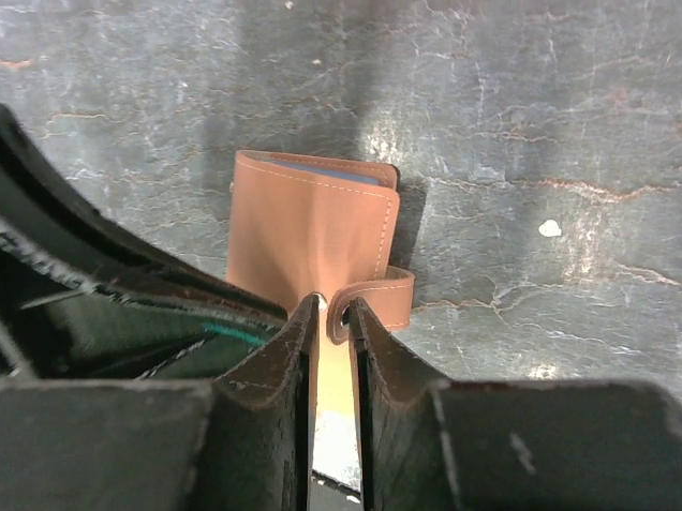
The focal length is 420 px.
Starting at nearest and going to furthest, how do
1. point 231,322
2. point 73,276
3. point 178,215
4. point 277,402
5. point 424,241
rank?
point 277,402 < point 73,276 < point 231,322 < point 424,241 < point 178,215

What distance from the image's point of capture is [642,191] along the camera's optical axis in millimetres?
139

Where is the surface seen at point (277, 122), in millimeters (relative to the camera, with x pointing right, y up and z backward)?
(-28, 59, -185)

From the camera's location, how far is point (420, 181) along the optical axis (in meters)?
0.167

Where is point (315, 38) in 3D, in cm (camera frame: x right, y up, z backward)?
(-1.0, 8.9, -17.1)

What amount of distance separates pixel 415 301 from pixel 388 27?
0.109 meters

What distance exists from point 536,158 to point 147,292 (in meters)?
0.137

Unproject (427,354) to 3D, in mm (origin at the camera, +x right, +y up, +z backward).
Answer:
(37, -43, -181)

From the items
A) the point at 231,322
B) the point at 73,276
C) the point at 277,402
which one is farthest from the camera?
the point at 231,322

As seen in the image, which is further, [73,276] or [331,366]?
[331,366]

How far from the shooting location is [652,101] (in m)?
0.133

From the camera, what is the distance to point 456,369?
177 millimetres

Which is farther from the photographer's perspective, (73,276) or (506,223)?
(506,223)

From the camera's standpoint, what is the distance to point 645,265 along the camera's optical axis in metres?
0.143

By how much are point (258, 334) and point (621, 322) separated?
13.1cm

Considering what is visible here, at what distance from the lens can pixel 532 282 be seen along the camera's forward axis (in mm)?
158

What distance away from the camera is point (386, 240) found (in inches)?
6.23

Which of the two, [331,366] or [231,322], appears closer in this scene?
[231,322]

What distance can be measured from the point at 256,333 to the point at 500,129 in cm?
11.6

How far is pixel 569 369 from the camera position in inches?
6.28

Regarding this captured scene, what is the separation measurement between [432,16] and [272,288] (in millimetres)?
123

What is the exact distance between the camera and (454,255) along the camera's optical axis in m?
0.168
